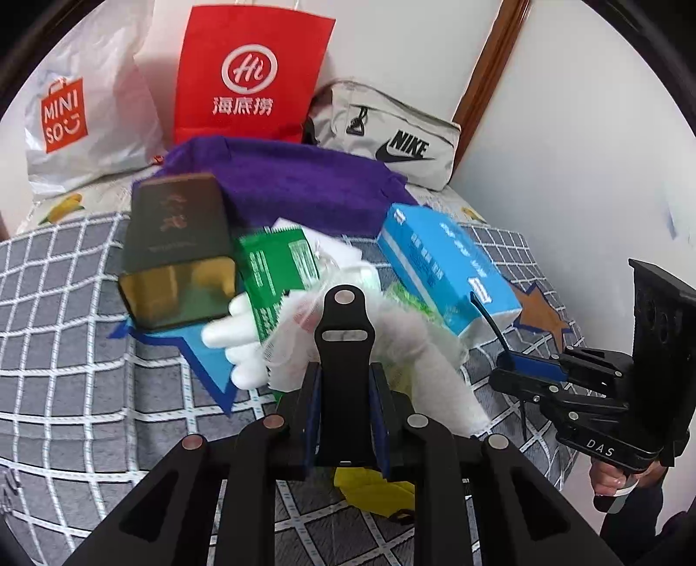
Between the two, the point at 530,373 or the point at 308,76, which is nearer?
the point at 530,373

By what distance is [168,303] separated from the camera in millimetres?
148

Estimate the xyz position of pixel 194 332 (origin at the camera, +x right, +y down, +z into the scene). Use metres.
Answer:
(-0.107, 0.021, 0.170)

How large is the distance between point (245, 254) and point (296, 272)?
4.0 cm

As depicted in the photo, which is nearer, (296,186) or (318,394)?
(318,394)

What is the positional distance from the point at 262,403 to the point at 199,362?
52 mm

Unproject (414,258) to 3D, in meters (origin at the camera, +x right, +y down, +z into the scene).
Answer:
(0.069, -0.042, 0.250)

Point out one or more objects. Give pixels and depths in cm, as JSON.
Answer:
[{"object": "short black strap", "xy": [345, 331], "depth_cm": 13.0}]

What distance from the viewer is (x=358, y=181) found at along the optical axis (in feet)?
1.360

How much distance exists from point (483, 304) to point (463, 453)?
0.158m

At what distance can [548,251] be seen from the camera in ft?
1.710

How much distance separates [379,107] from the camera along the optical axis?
39.5cm

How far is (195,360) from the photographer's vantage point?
0.157 meters

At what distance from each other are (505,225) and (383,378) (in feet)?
2.342

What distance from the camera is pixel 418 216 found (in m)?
0.264

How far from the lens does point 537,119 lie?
0.429m

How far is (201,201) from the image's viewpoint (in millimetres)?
169

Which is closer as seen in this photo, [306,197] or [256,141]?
[306,197]
